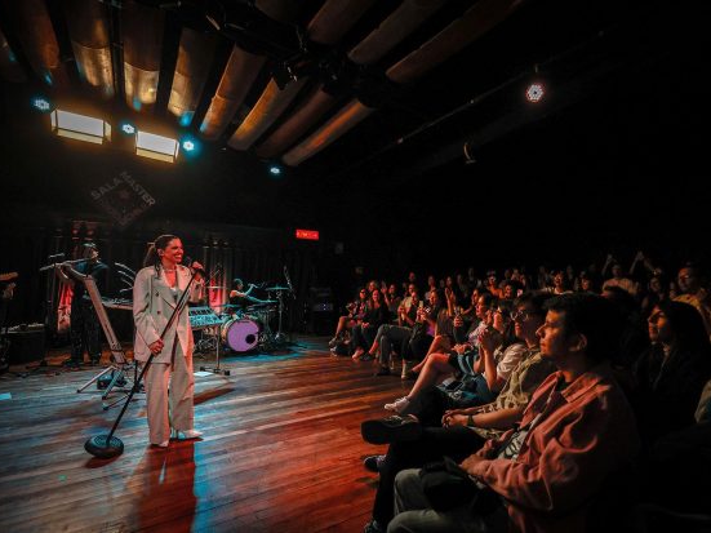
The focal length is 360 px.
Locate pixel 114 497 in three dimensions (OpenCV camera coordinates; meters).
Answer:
(-1.43, 1.37, 2.19)

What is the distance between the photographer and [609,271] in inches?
255

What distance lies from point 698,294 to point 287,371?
516cm

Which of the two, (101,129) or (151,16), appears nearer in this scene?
(151,16)

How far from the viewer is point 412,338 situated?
18.6 feet

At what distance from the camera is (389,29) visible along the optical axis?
4.04 meters

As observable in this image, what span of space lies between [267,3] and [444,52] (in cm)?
206

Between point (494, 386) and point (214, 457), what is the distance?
7.09ft

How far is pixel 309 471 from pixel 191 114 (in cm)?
661

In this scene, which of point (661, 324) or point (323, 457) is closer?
point (661, 324)

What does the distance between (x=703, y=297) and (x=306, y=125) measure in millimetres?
6198

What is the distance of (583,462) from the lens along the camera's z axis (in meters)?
1.02

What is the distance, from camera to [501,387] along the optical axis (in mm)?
2663

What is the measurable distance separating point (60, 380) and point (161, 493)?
3735mm

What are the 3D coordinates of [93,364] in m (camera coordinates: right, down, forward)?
(-4.05, 1.53, 5.76)

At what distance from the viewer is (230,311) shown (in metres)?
7.08

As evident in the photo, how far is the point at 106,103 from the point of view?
268 inches

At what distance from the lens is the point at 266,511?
2.06 meters

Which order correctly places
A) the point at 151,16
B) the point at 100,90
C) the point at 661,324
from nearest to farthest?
the point at 661,324 → the point at 151,16 → the point at 100,90

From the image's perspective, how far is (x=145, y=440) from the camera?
9.91 feet

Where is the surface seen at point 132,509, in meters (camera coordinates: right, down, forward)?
(-1.25, 1.37, 2.08)

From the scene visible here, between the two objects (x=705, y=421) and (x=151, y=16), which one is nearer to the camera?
(x=705, y=421)

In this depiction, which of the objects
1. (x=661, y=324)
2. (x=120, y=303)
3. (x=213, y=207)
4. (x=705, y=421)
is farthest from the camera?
(x=213, y=207)
